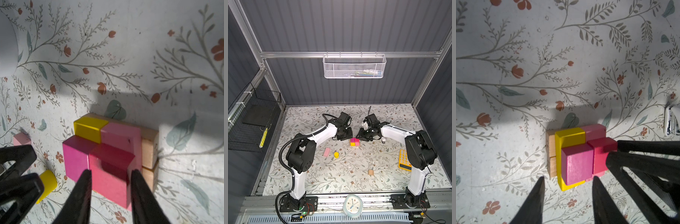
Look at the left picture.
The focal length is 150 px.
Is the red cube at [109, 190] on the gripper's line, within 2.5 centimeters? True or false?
true
